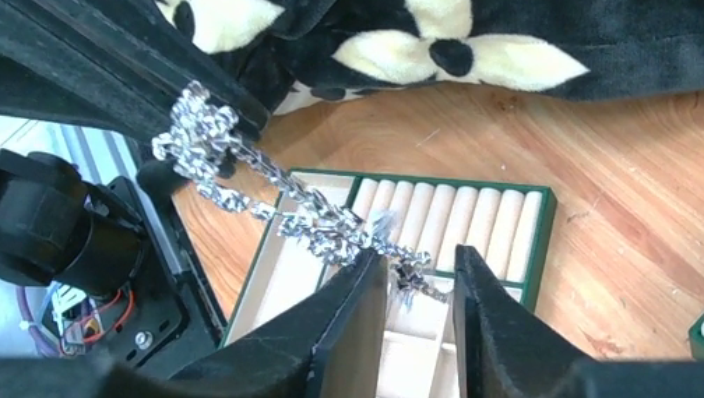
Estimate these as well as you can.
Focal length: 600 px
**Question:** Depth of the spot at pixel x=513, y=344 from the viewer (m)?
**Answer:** Its depth is about 0.082m.

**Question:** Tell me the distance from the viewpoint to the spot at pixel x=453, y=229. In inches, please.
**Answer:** Around 15.7in.

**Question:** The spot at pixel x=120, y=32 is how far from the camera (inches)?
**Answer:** It's about 3.7in away.

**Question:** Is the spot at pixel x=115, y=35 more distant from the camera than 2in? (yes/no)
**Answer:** Yes.

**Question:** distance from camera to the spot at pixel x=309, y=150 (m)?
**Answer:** 0.526m.

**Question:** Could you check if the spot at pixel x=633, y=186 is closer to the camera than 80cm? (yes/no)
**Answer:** Yes.

